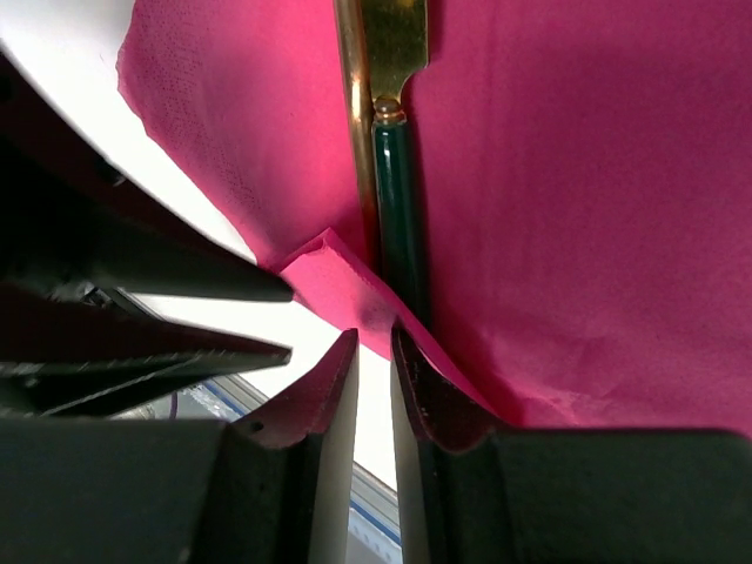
Do you know how wide the dark green handle at (401, 214) is?
Answer:
Around 12 mm.
How far into the scene is the dark green handle at (401, 214), counting from the camera?
Answer:
Around 128 mm.
